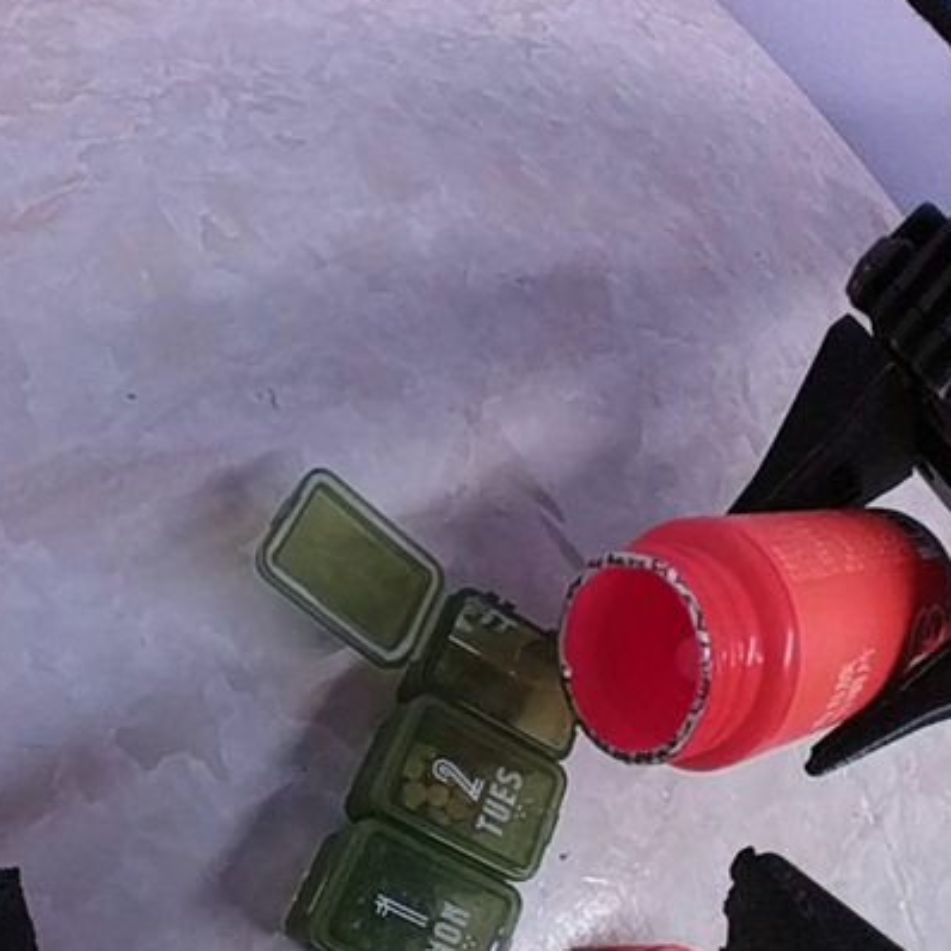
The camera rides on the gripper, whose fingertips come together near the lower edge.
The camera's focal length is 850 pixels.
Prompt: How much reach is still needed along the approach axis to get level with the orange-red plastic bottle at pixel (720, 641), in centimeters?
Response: 5.2 centimeters

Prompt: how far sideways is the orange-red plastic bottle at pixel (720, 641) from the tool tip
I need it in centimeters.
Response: Right by 6.1 centimeters

